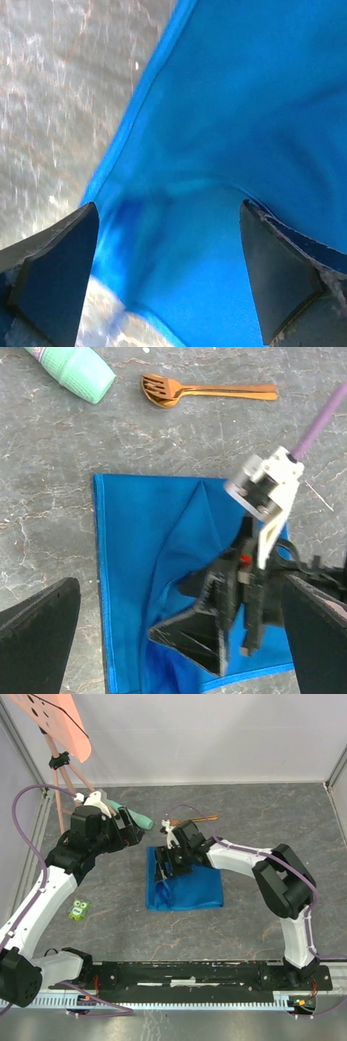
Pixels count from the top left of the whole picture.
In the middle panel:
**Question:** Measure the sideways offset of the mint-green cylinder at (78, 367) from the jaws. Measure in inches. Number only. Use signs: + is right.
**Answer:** -3.7

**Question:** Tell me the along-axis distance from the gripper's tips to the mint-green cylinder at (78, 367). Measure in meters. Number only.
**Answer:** 0.245

